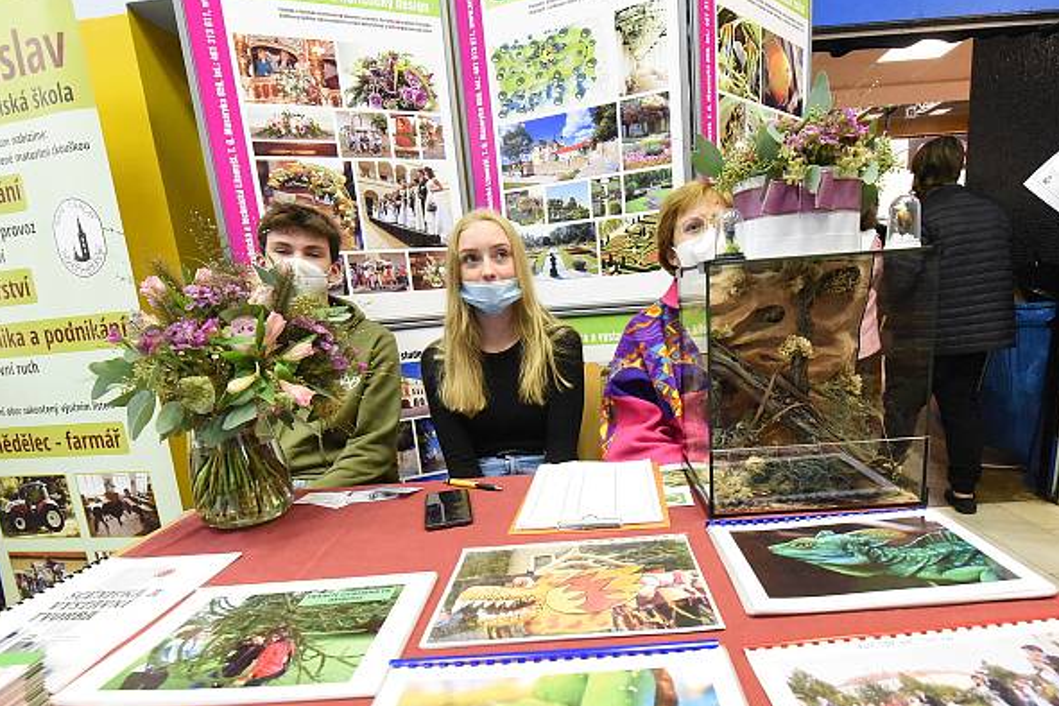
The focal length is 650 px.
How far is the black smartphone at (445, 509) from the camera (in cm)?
119.5
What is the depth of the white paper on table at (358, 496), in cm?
138.9
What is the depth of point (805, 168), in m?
0.999
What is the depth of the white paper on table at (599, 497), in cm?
124.8
